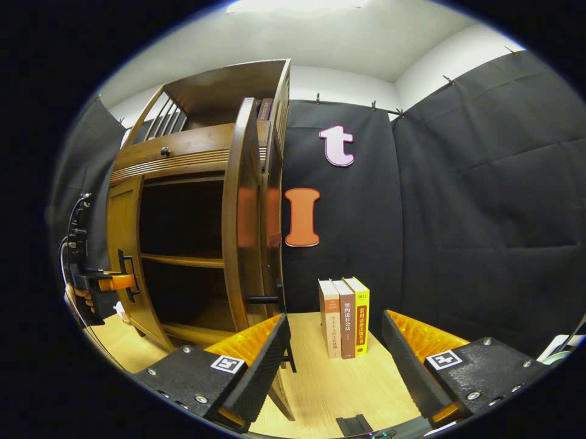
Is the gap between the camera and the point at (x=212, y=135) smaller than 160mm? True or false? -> False.
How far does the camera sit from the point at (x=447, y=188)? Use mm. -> 619mm.
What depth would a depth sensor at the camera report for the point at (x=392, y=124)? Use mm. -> 962mm.
